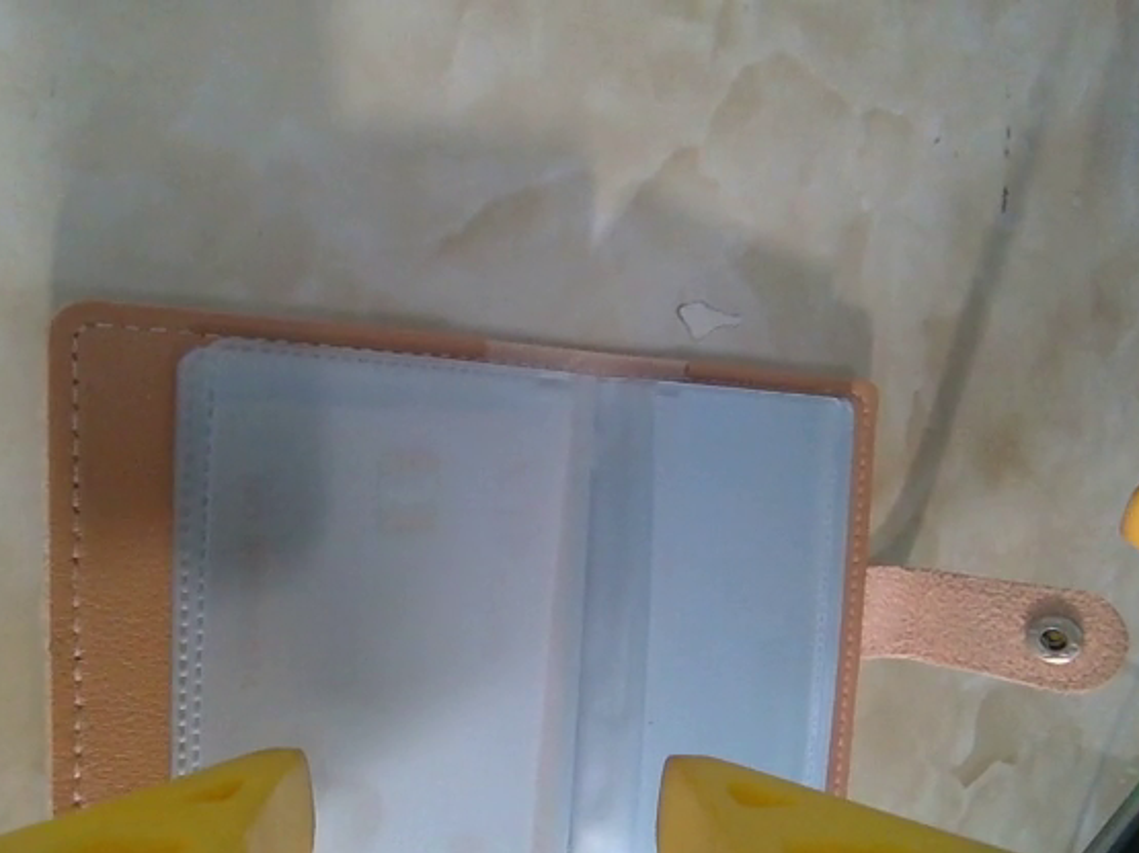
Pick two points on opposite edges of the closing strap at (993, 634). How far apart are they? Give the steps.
Actual span ~ 2.1 cm
Edges: (988, 673), (1001, 580)
Span in the image = sqrt((1001 - 988)**2 + (673 - 580)**2) = 94 px
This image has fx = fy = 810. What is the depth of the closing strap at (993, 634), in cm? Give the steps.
Depth = focal length * actual span / span in the image = 810 * 2.1 / 94 = 18.1 cm
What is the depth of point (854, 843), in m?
0.07
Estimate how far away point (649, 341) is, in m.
0.14
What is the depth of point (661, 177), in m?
0.14
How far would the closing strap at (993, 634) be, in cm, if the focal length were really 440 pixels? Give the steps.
Depth = focal length * actual span / span in the image = 440 * 2.1 / 94 = 9.8 cm
